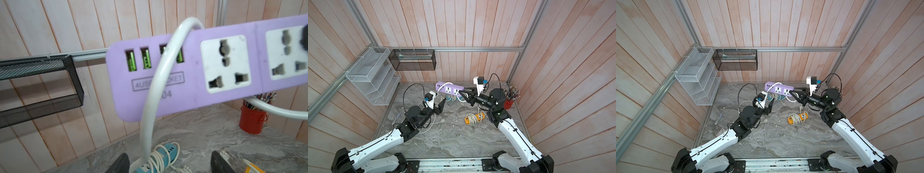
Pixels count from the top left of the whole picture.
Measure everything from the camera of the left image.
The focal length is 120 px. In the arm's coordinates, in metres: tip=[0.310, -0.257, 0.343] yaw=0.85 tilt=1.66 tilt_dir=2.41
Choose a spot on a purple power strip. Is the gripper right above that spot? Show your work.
Purple power strip: pixel (186, 74)
Going straight down, the gripper lands at: (169, 156)
Gap right in the picture ≈ 0.014 m
Gap up in the picture ≈ 0.008 m
Picture right, in the arm's axes = (cos(yaw), sin(yaw)) = (cos(0.85), sin(0.85)) = (0.660, 0.751)
Picture up, in the arm's axes = (-sin(yaw), cos(yaw)) = (-0.751, 0.660)
Move = gap right * picture right + gap up * picture up = 0.014 * (0.660, 0.751) + 0.008 * (-0.751, 0.660) = (0.003, 0.016) m
New position = tip + move = (0.310, -0.257) + (0.003, 0.016) = (0.313, -0.241) m
Distance to move = sqrt(0.003^2 + 0.016^2) = 0.016 m
Lined up (within 0.02 m)? 0.016 < 0.02, so yes
